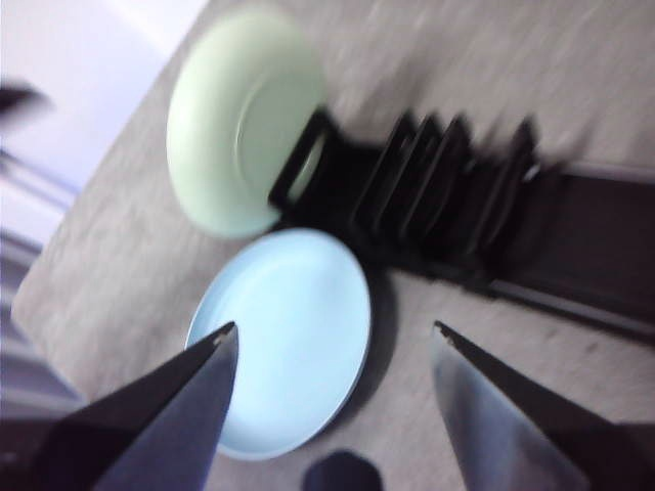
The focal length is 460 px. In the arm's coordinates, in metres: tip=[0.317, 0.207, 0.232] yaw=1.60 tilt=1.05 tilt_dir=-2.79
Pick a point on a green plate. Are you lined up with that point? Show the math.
Green plate: pixel (241, 118)
Going straight down, the gripper lands at: (499, 457)
Offset right in the picture ≈ -0.114 m
Offset up in the picture ≈ 0.217 m
Picture right, in the arm's axes = (cos(yaw), sin(yaw)) = (cos(1.60), sin(1.60)) = (-0.029, 1.000)
Picture up, in the arm's axes = (-sin(yaw), cos(yaw)) = (-1.000, -0.029)
Move = offset right × picture right + offset up × picture up = -0.114 × (-0.029, 1.000) + 0.217 × (-1.000, -0.029) = (-0.214, -0.120) m
New position = tip + move = (0.317, 0.207) + (-0.214, -0.120) = (0.103, 0.087) m
Length of the move = √((-0.214)² + (-0.120)²) = 0.245 m
Lined up (within 0.02 m)? 0.245 ≥ 0.02, so no
